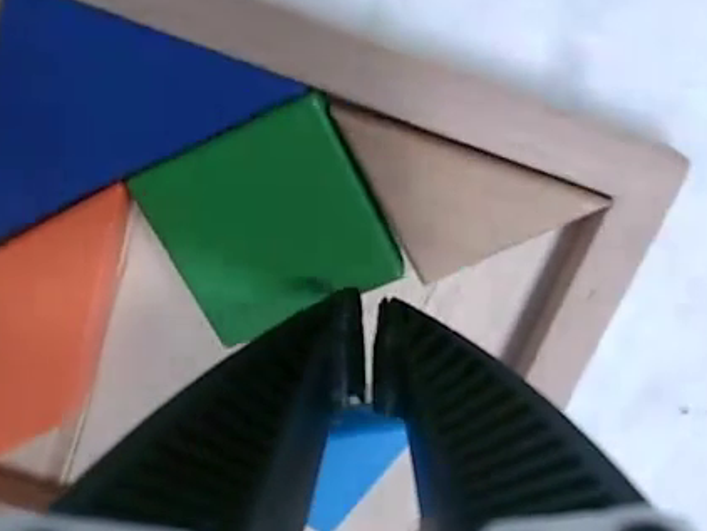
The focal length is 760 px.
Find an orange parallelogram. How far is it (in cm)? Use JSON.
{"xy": [22, 332], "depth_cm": 13.5}
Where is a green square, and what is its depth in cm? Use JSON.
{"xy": [267, 220], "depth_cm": 12.6}
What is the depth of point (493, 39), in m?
0.123
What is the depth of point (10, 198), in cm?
12.7
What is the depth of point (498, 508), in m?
0.082
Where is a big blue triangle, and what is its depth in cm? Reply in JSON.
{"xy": [82, 113], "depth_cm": 12.2}
